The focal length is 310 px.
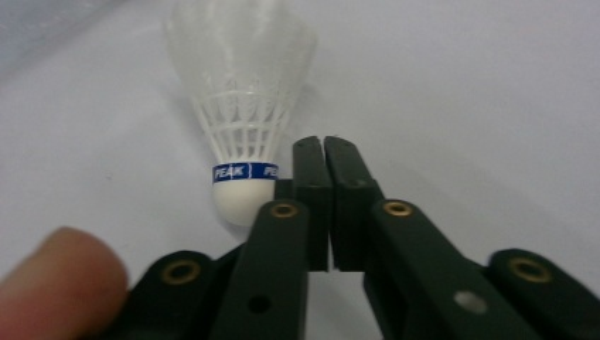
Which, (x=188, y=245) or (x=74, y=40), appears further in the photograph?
(x=74, y=40)

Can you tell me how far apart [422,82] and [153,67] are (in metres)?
0.142

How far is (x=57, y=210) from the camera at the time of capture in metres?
0.134

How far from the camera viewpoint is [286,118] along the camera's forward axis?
124 millimetres

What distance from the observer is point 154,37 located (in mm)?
174

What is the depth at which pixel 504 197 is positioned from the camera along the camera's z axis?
0.131 meters

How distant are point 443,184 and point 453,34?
0.297ft

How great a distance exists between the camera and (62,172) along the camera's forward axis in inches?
5.57

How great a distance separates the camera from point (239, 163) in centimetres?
10.6

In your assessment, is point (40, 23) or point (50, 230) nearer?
point (50, 230)

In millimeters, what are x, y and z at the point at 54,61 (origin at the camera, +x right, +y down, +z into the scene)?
(-135, -60, 169)

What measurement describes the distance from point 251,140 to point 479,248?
10.0 centimetres

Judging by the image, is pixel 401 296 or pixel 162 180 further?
pixel 162 180

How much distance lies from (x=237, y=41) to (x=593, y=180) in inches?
6.37

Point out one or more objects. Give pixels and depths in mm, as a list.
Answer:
- shuttlecock [244, 142]: 108 mm

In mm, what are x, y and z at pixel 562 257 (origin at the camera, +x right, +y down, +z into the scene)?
(104, 35, 121)

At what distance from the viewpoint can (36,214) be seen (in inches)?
5.26

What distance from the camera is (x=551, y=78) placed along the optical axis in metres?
0.155
